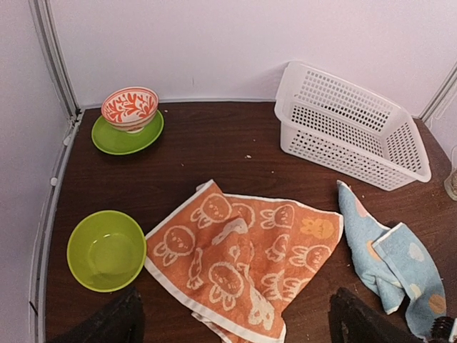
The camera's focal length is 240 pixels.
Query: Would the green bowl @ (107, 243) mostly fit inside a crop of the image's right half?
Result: no
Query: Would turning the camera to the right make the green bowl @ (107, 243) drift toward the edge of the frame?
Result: yes
